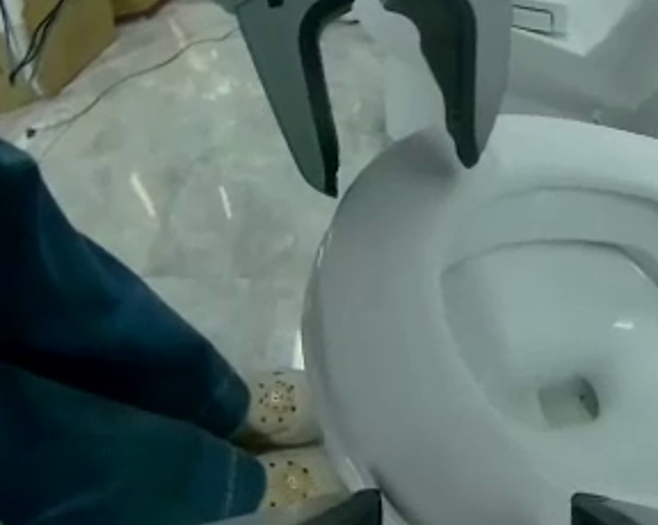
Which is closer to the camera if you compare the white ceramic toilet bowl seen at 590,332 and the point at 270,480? Closer: the white ceramic toilet bowl seen at 590,332
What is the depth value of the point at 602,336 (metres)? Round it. It's roughly 0.31 metres from the lens.
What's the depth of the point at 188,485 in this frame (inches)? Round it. Roughly 13 inches from the viewpoint.
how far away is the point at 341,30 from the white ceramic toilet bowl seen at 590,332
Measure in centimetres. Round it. Around 154 centimetres, point to point.
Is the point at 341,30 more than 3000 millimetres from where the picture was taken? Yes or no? no
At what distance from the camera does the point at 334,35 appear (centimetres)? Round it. 137 centimetres, roughly.
